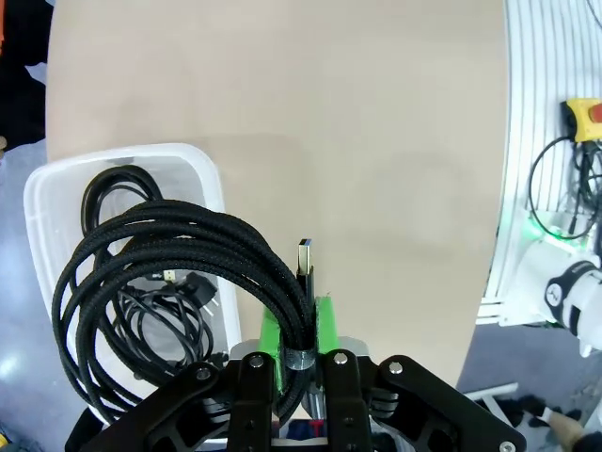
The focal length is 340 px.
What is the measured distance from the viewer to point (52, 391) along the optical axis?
1.62 m

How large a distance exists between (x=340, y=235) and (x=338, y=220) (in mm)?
18

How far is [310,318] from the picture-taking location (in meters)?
0.14

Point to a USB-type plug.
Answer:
[306,255]

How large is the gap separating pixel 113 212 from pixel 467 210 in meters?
0.44

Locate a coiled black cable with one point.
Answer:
(176, 252)

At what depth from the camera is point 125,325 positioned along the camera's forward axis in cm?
38.3

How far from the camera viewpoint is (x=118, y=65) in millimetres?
335

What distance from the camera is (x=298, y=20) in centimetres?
32.7

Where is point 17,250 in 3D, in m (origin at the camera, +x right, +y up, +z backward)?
(-1.478, -0.094, -1.352)

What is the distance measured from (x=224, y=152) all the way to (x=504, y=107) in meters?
0.35

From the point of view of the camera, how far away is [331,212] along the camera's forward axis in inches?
15.32

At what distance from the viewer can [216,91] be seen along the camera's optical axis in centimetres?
34.9

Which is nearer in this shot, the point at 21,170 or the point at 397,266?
the point at 397,266

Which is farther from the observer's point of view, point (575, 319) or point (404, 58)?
point (575, 319)

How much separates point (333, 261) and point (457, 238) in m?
0.16

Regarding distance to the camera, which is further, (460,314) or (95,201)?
(460,314)

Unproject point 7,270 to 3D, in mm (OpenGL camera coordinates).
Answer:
(-1620, -210, -1384)

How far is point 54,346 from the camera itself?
1.52 m
